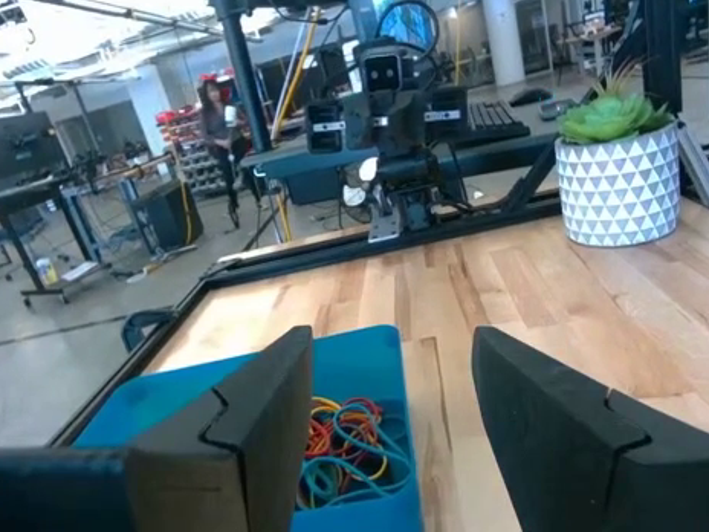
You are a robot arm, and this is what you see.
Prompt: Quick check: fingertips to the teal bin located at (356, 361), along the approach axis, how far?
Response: 273 mm along the approach axis.

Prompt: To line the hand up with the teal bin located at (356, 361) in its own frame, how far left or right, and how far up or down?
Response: Move the gripper 5 mm left and 170 mm down.

